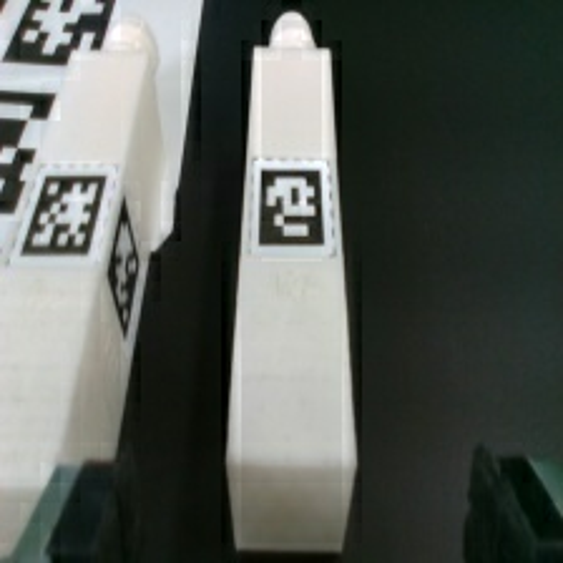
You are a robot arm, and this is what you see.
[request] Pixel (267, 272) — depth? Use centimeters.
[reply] 11.2 centimeters.
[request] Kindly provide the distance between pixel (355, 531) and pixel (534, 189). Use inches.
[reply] 4.9 inches.
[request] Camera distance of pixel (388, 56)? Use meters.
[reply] 0.214 meters.
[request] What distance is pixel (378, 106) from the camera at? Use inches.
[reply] 7.7 inches.
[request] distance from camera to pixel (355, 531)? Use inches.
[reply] 4.6 inches.
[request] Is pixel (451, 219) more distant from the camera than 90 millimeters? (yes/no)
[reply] Yes.
